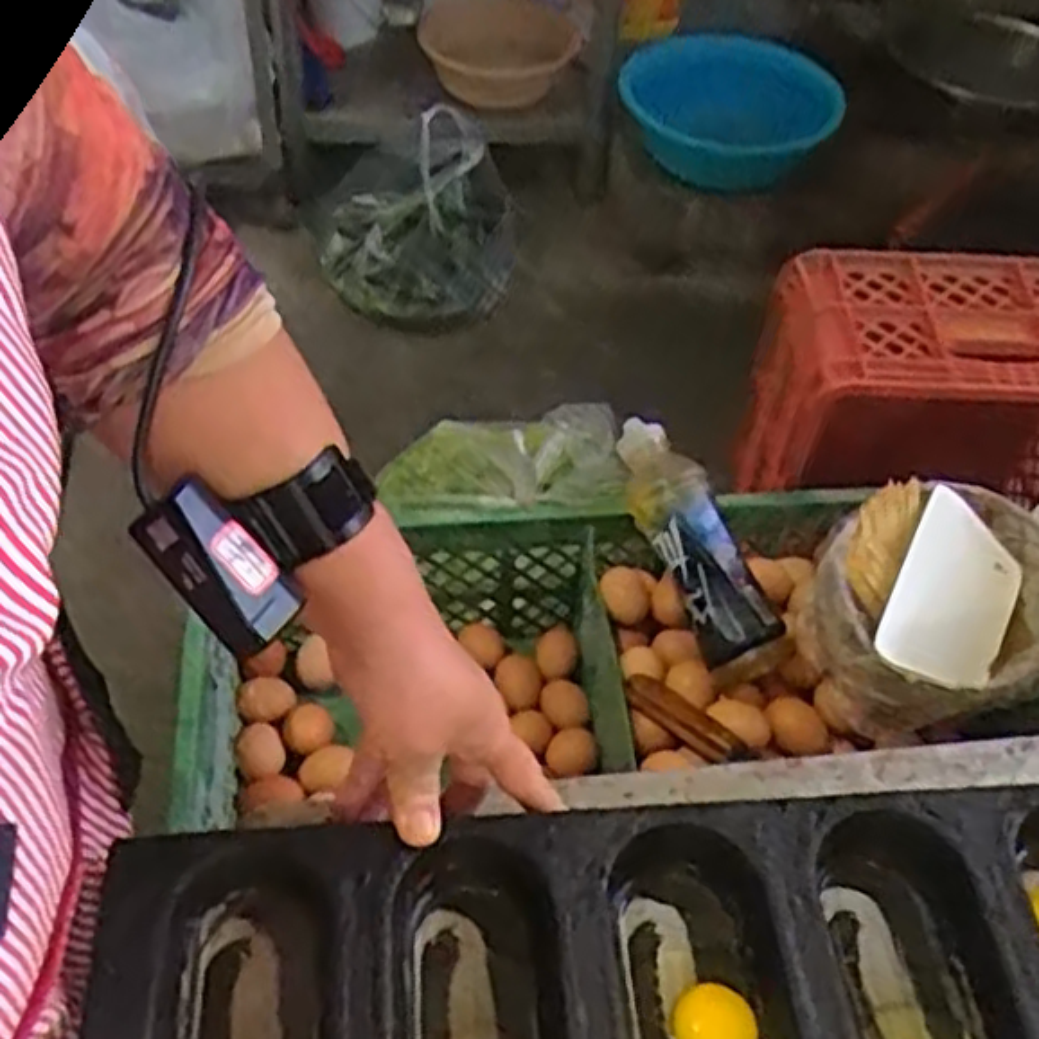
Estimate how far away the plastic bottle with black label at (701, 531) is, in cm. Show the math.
Edges: (629, 418), (758, 674)
Physical size ≈ 23.1 cm
Size in the image = √((758 − 629)² + (674 − 418)²) = 287 px
Focal length ≈ 1100 px
Depth = focal length × physical size ÷ size in the image = 1100 × 23.1 ÷ 287 = 88.5 cm
